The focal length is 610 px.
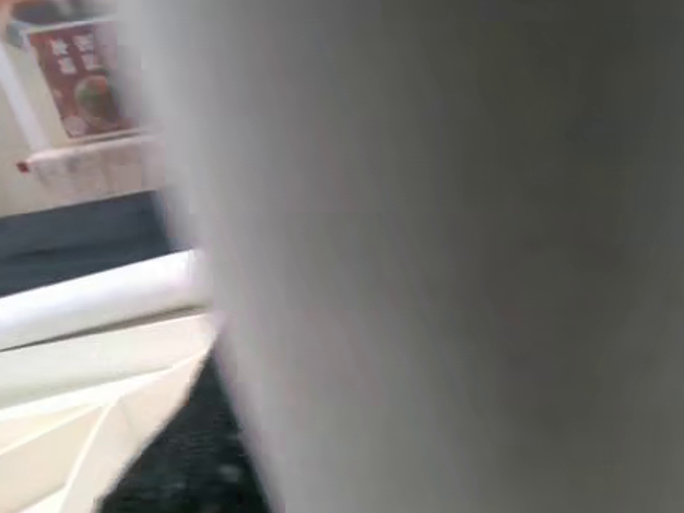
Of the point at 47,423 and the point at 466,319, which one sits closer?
the point at 466,319

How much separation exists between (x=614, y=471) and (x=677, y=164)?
0.030 meters

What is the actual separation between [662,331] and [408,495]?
30 millimetres

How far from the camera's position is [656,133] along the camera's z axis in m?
0.045

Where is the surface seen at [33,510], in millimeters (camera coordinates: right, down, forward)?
(-136, 113, 273)

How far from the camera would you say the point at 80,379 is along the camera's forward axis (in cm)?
32.2

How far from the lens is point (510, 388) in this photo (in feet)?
0.176

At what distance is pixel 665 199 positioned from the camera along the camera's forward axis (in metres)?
0.046

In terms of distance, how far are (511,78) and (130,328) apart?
30.3cm

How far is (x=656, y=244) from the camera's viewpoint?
0.048 metres

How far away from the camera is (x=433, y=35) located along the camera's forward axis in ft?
0.145

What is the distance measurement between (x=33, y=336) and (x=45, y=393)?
3.2 centimetres

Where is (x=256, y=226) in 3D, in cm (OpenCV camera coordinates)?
(-0.8, -0.3, 5.7)

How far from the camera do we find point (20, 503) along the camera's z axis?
0.275m

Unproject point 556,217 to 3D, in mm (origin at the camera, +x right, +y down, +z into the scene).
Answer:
(17, -3, 47)

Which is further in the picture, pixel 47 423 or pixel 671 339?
pixel 47 423

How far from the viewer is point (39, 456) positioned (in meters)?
0.281

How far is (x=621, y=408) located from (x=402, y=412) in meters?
0.020

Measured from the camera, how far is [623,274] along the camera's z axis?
0.049 metres

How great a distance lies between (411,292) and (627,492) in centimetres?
3.1

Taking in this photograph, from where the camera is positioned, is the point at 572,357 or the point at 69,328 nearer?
the point at 572,357
